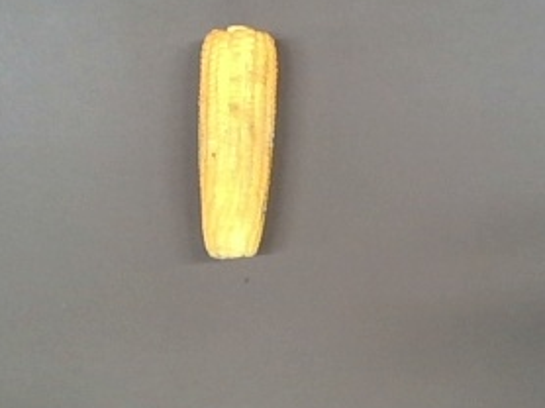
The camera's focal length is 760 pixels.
**Need to know how long the corn is before moving on. Reply in plain English.**
I'd say 15.3 centimeters.

**12 centimeters wide hole, the corn pass or not**
Yes.

